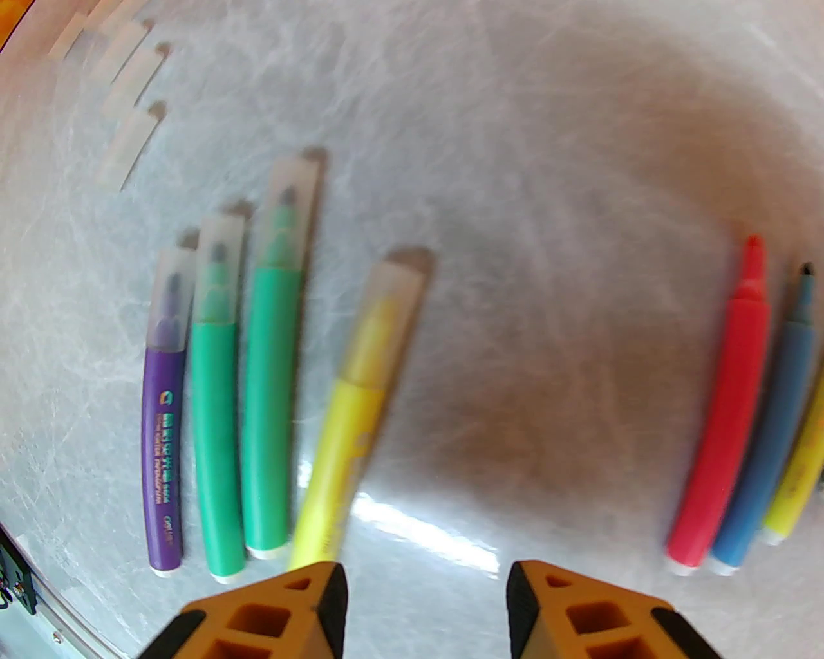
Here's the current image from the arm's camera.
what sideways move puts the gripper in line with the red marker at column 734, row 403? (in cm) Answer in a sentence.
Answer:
The side-to-side move that centers the gripper on the red marker at column 734, row 403 is 10.2 centimetres right.
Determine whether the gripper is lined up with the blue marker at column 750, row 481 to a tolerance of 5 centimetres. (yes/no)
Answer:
no
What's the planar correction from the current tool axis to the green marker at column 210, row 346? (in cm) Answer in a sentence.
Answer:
The in-plane displacement from the gripper axis to the green marker at column 210, row 346 amounts to 6.8 centimetres left and 2.8 centimetres up.
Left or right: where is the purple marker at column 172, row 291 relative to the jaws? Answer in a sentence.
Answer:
To center on the purple marker at column 172, row 291, the arm must translate left.
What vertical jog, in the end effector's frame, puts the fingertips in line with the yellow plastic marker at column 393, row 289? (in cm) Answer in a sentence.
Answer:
The TCP, moving up or down in the gripper's frame to center on the yellow plastic marker at column 393, row 289, needs to go 4.2 centimetres up.
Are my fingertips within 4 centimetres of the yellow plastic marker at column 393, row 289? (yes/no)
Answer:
no
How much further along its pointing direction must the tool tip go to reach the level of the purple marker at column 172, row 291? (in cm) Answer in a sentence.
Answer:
Along the gripper's pointing direction, the purple marker at column 172, row 291 lies ahead of the fingertips by 7.3 centimetres.
